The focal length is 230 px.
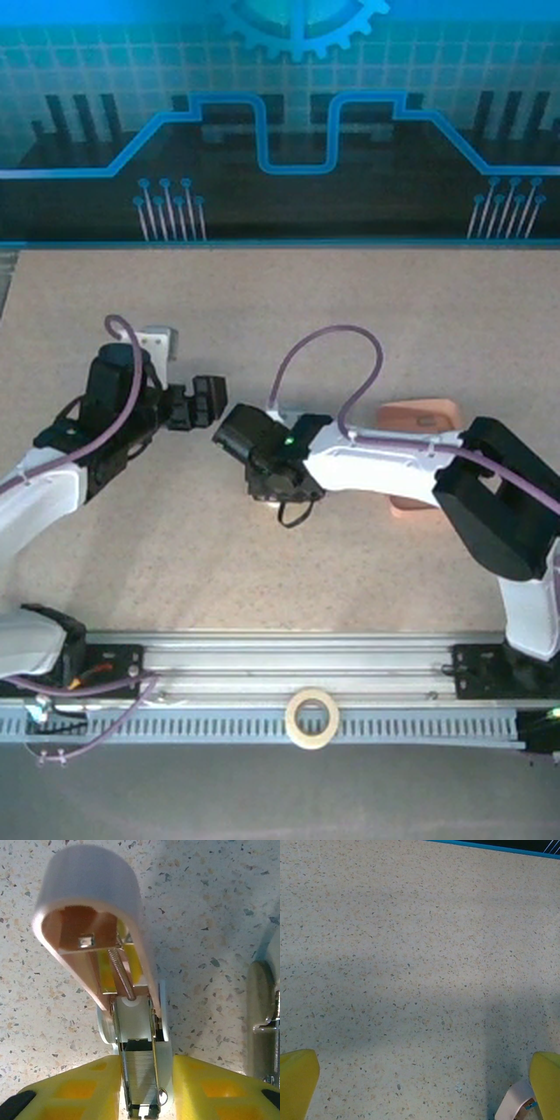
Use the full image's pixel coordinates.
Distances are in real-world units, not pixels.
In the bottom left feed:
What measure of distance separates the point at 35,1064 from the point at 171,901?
0.11 meters

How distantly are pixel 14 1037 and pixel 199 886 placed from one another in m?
0.12

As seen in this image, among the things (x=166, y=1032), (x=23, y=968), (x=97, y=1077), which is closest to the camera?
(x=97, y=1077)

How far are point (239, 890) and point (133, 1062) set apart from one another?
3.46 inches

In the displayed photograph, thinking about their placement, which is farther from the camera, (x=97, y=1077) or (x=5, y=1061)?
(x=5, y=1061)

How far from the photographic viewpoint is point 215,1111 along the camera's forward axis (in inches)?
2.16

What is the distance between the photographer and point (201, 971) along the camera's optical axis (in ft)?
0.35

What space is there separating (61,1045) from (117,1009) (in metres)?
0.05

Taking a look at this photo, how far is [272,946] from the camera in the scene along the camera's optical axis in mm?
77

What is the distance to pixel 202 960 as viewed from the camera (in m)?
0.10

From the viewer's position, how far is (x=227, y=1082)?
0.225ft

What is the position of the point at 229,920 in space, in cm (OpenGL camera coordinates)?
(4.1, 2.7, -10.2)

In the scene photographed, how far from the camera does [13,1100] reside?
6.0cm

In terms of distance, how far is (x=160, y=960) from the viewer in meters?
0.11

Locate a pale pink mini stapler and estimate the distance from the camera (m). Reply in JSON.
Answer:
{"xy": [90, 892], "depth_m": 0.041}

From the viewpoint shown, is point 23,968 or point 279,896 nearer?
point 279,896

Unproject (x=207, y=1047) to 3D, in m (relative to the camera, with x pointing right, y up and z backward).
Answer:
(0.032, -0.032, -0.108)

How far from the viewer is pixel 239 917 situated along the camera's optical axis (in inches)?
4.00
